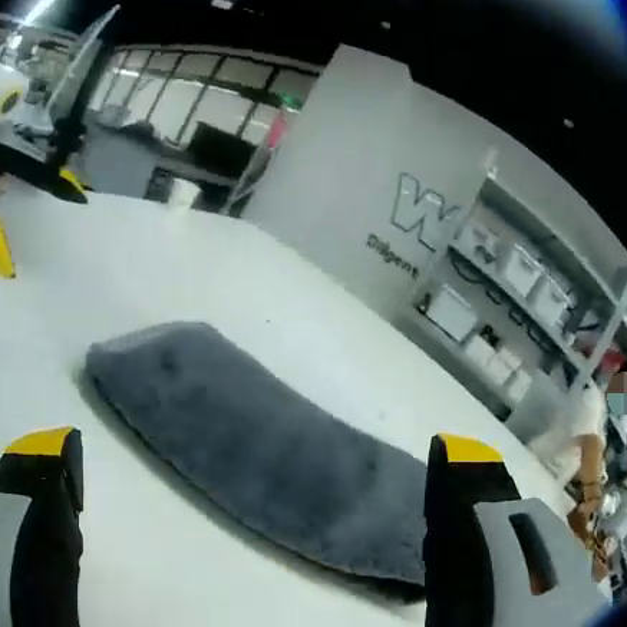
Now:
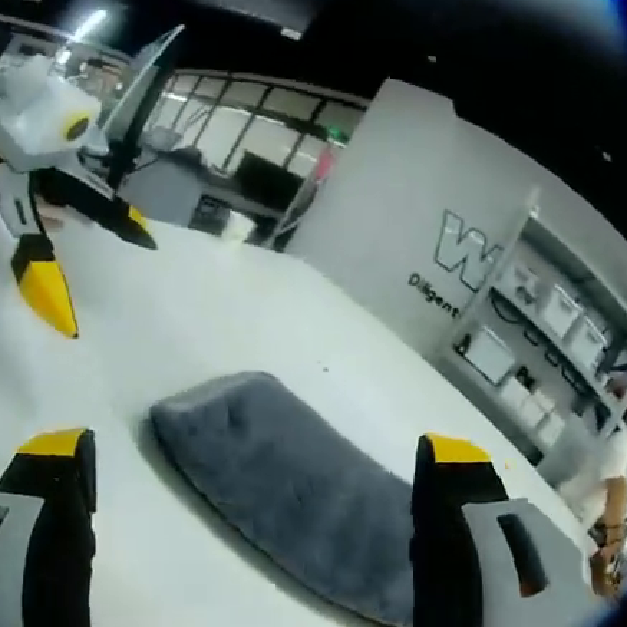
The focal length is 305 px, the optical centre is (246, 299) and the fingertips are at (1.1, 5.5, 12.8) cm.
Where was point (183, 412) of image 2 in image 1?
[117, 354]
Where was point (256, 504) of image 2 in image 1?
[188, 440]
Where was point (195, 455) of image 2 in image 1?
[129, 394]
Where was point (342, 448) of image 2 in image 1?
[282, 394]
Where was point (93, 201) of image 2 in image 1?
[27, 165]
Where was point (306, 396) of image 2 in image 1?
[246, 346]
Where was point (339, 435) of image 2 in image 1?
[279, 382]
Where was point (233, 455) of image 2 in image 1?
[165, 395]
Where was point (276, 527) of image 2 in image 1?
[209, 462]
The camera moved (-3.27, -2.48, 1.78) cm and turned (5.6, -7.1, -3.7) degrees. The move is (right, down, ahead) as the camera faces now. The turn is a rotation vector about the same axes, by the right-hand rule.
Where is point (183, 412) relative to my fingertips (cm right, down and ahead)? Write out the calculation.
Match in image 1: (117, 354)
Lens distortion: too large to triangulate
Depth by eye ≈ 20.3 cm
Right of the camera ≈ -4.5 cm
Down from the camera ≈ 8.1 cm
From the fingertips = (right, down, depth) - fingertips = (-4.5, 8.1, 20.3) - (1.1, 5.5, 12.8) = (-5.6, 2.6, 7.5) cm
Between the fingers? no
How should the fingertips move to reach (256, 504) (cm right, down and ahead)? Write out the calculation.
Match in image 1: (188, 440)
Lens distortion: too large to triangulate
Depth by eye ≈ 18.5 cm
Right of the camera ≈ 0.7 cm
Down from the camera ≈ 14.9 cm
From the fingertips = (right, down, depth) - fingertips = (0.7, 14.9, 18.5) - (1.1, 5.5, 12.8) = (-0.4, 9.4, 5.7) cm
Between the fingers? no
